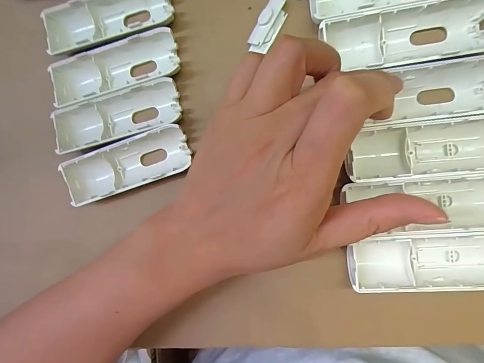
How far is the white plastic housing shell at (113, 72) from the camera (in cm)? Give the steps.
Endpoints: (52, 84), (177, 47)
True size ≈ 9.2 cm
Apparent size = √((177 − 52)² + (84 − 47)²) = 130 px
Focal length ≈ 310 px
Distance from the camera = focal length × true size ÷ apparent size = 310 × 9.2 ÷ 130 = 21.9 cm
